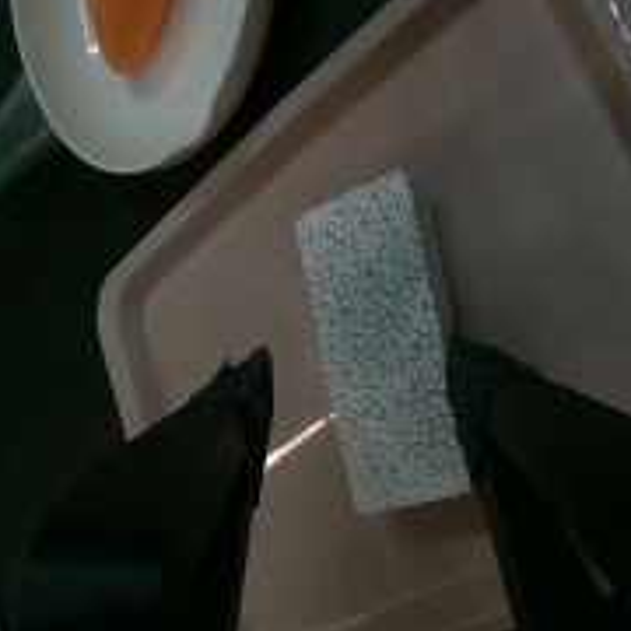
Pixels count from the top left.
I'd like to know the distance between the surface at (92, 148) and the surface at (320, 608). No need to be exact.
Around 154 mm
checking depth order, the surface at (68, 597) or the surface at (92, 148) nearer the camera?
The surface at (68, 597)
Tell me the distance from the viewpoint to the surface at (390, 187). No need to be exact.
Around 162 mm
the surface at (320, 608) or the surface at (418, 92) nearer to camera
The surface at (418, 92)
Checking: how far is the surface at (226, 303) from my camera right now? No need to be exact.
Around 215 mm
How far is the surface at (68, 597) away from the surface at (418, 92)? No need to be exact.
Around 146 mm
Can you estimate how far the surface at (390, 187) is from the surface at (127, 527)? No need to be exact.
Around 111 mm
